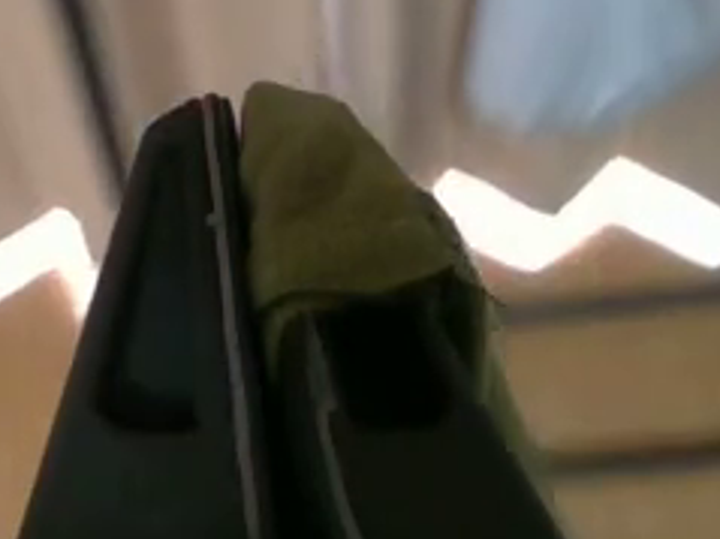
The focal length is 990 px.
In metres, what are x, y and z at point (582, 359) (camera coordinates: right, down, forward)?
(0.206, 0.084, 1.008)

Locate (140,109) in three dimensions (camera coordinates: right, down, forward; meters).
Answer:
(-0.205, -0.149, 0.886)

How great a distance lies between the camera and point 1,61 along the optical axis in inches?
30.83

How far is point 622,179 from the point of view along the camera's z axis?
107.6 centimetres

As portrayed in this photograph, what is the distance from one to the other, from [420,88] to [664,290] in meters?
0.34

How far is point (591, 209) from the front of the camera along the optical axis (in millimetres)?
1083

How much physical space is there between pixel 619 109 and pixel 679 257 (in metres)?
0.26

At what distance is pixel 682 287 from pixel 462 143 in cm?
26.6

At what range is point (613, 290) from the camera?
104.6 centimetres

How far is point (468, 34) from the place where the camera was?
2.624 feet

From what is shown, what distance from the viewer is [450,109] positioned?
3.036ft

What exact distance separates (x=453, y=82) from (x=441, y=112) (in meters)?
0.04

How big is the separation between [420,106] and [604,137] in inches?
8.17

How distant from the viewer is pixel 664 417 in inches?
38.57

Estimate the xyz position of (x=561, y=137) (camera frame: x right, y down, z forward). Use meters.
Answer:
(0.187, -0.129, 0.982)

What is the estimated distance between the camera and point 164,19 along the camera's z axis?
2.672ft

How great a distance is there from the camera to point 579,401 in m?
0.99
